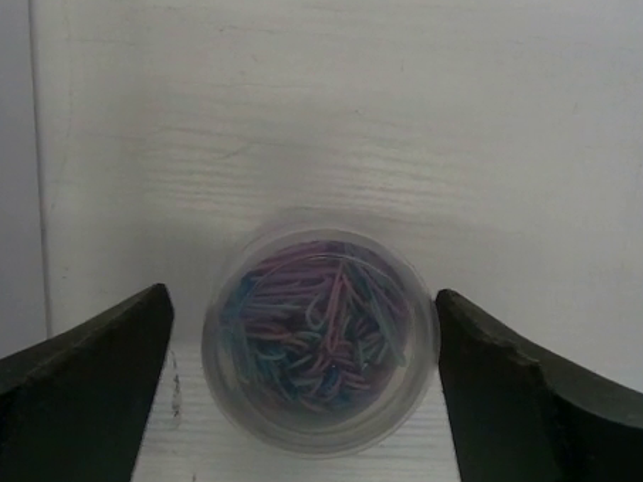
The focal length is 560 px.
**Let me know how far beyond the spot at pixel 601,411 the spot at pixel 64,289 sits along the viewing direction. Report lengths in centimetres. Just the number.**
11.2

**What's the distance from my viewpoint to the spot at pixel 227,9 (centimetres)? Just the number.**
17.7

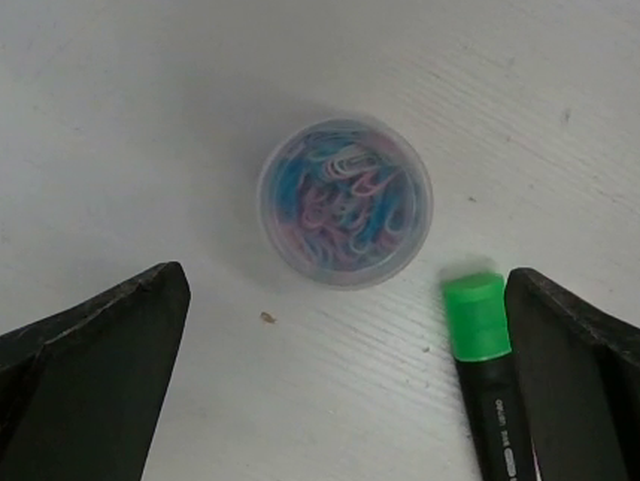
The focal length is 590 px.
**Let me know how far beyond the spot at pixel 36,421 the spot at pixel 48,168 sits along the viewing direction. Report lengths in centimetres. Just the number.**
15.9

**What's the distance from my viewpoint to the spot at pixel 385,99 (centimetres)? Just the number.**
23.6

